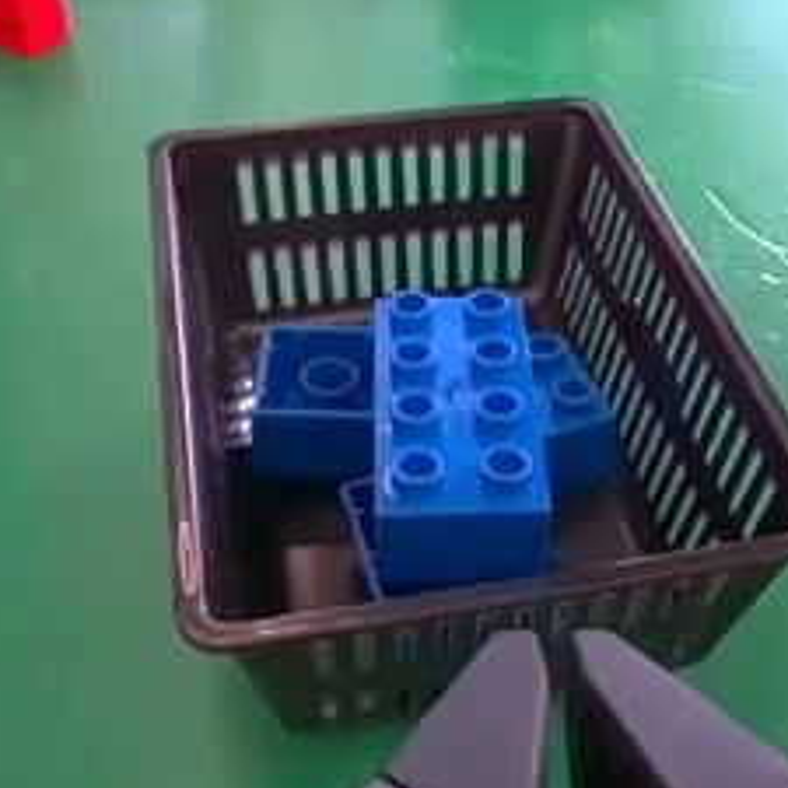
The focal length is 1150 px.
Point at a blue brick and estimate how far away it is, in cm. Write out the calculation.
Location: (583, 422)
Endpoints: (566, 344), (588, 490)
Span in the image = √((588 - 566)² + (490 - 344)²) = 148 px
True span ≈ 3.5 cm
Depth = focal length · true span / span in the image = 1150 · 3.5 / 148 = 27.2 cm
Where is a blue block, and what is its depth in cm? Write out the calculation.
Location: (464, 502)
Endpoints: (376, 439), (541, 439)
Span in the image = 541 - 376 = 165 px
True span ≈ 3.0 cm
Depth = focal length · true span / span in the image = 1150 · 3.0 / 165 = 20.9 cm
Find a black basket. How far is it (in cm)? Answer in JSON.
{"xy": [323, 215], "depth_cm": 28.7}
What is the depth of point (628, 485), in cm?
26.1
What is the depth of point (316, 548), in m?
0.252
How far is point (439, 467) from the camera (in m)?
0.206
